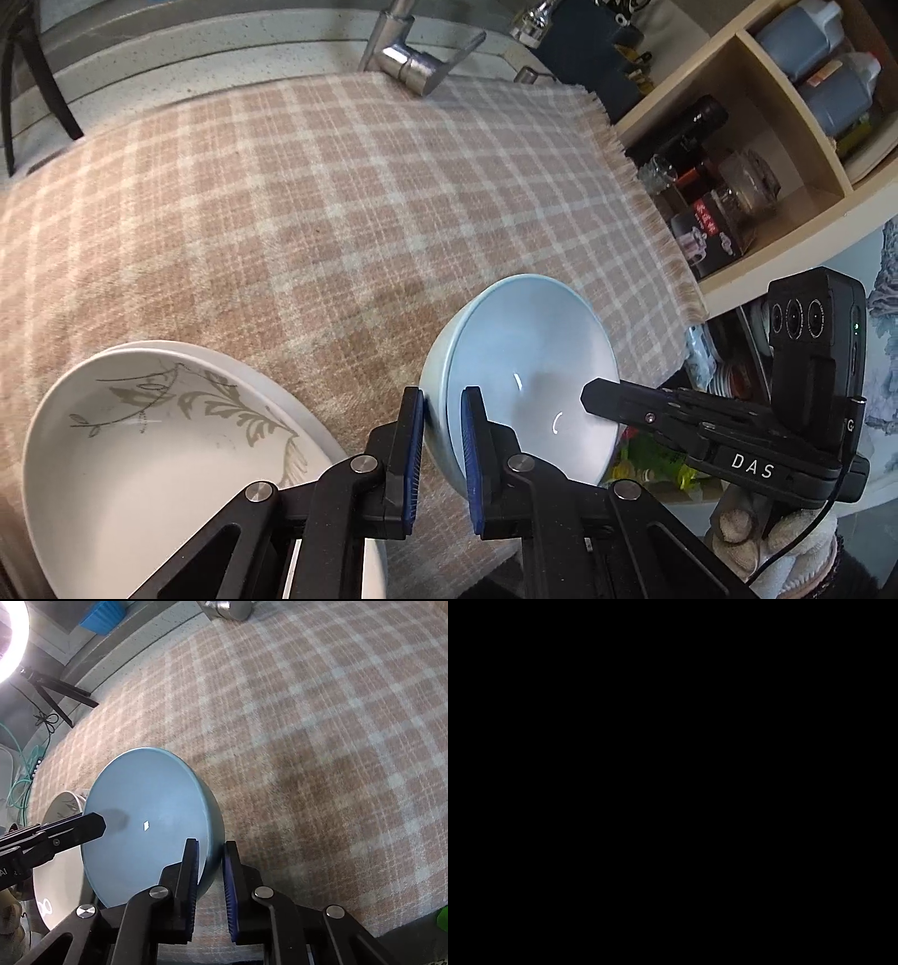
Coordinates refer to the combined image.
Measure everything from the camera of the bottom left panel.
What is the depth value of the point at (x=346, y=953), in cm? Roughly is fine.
5 centimeters.

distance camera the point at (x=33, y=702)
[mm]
464 millimeters.

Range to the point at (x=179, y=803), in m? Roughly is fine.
0.14 meters.

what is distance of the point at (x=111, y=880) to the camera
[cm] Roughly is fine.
14 centimeters.

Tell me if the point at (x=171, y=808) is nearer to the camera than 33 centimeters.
Yes.

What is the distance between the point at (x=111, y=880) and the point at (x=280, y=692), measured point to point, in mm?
213 millimeters.

